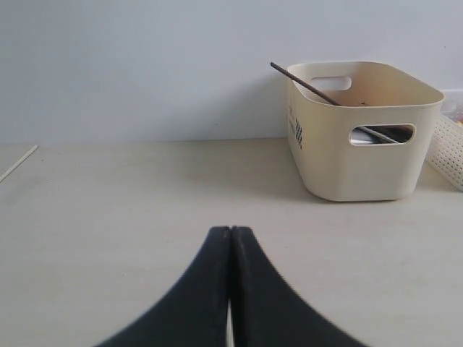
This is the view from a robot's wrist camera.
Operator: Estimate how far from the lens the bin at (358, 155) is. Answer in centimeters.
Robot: 46.0 cm.
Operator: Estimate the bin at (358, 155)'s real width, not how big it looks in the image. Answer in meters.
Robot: 0.223 m.
